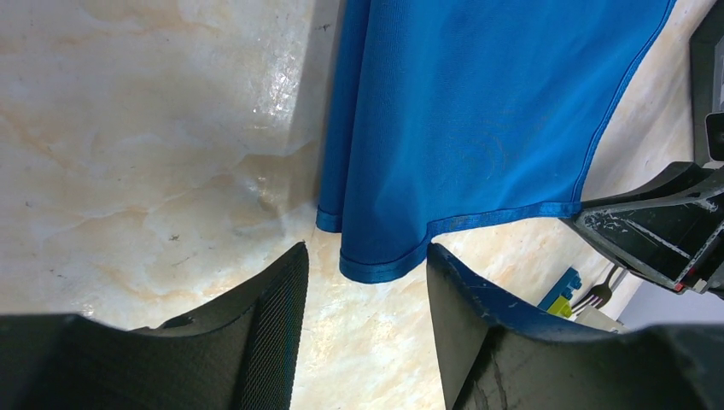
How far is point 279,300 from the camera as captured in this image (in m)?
0.100

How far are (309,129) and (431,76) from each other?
57 millimetres

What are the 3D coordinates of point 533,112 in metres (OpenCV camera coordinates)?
(0.096, -0.054, 0.213)

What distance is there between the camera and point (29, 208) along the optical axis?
0.101 meters

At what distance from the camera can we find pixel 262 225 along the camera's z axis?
0.486 ft

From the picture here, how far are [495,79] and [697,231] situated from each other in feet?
0.678

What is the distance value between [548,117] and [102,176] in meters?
0.226

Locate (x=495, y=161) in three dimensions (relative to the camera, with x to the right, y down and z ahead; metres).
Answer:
(0.073, -0.025, 0.212)

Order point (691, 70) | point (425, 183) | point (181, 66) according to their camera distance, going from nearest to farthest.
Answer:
point (181, 66) → point (425, 183) → point (691, 70)

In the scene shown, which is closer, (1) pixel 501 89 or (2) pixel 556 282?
(1) pixel 501 89

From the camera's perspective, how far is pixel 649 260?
10.69 inches

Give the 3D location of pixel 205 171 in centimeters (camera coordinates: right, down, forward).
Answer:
(-5.5, -1.1, 12.5)

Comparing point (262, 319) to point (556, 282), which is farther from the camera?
point (556, 282)

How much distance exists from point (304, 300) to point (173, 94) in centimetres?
8.0

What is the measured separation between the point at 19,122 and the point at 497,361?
0.410ft

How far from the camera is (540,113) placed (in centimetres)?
21.8

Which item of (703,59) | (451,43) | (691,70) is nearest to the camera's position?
(451,43)

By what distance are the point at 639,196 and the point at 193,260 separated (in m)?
0.321

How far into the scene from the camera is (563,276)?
15.67 inches

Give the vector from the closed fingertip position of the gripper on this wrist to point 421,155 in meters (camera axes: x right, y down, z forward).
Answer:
(0.025, -0.042, 0.021)

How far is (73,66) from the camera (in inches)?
3.66

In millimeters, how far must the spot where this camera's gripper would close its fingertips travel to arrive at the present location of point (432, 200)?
60

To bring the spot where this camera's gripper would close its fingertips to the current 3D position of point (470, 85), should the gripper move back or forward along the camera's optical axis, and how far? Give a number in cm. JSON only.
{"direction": "forward", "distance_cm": 2.6}

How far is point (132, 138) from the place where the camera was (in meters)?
0.108

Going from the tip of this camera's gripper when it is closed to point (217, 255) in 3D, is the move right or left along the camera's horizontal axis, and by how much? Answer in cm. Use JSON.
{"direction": "left", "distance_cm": 5.9}

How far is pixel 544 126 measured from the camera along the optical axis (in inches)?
8.87
